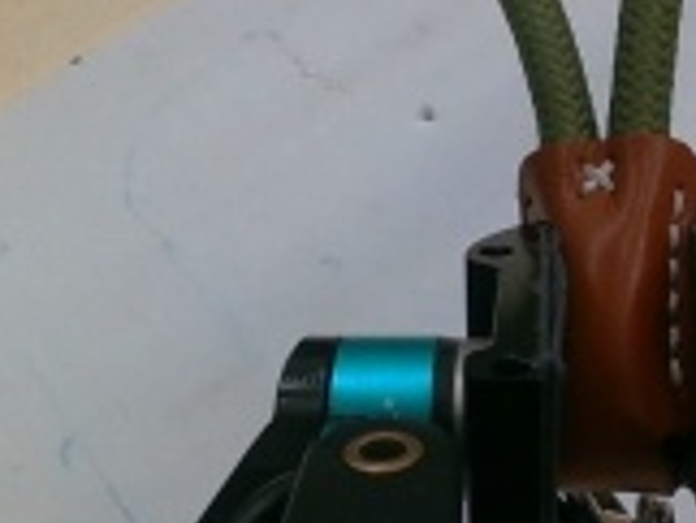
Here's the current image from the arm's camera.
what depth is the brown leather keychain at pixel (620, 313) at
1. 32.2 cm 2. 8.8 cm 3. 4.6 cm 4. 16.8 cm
2
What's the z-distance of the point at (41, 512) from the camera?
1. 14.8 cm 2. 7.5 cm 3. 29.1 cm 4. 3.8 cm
3
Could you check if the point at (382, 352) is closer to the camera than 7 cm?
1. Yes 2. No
2
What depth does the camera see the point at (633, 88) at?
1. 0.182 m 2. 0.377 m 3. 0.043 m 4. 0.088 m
4
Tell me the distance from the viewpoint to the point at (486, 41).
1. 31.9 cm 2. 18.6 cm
1
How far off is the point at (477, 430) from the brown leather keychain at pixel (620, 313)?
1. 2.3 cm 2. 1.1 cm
1
